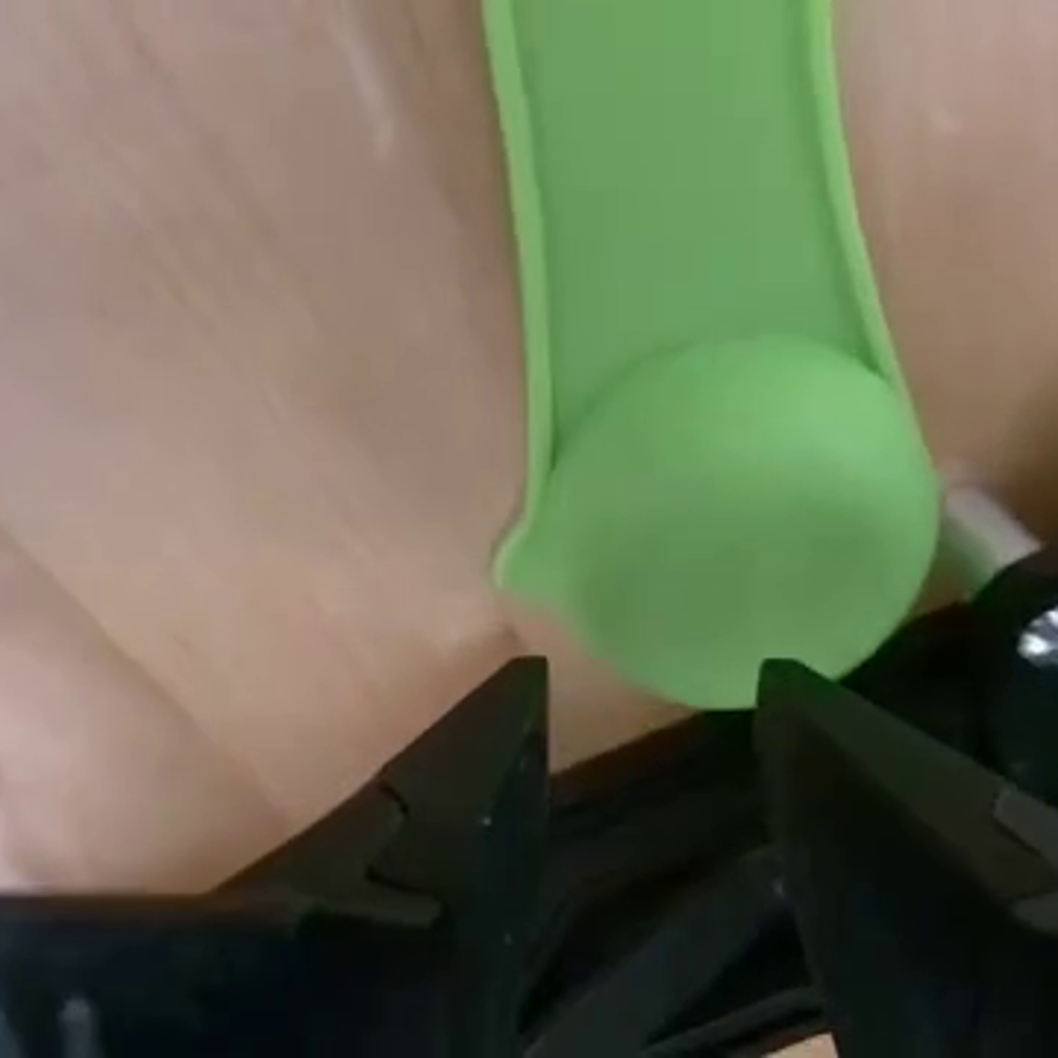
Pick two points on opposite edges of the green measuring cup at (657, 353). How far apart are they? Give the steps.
Real span: about 4.8 cm
Opposite edges: (526, 356), (894, 350)
Span in pixels = sqrt((894 - 526)^2 + (356 - 350)^2) = 368 px
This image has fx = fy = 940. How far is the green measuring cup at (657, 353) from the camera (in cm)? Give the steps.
Distance = focal length * real span / span in pixels = 940 * 4.8 / 368 = 12.3 cm
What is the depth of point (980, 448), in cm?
13.5
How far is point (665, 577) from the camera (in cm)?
12.4
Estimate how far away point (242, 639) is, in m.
0.131
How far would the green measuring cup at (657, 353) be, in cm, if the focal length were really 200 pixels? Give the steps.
Distance = focal length * real span / span in pixels = 200 * 4.8 / 368 = 2.6 cm
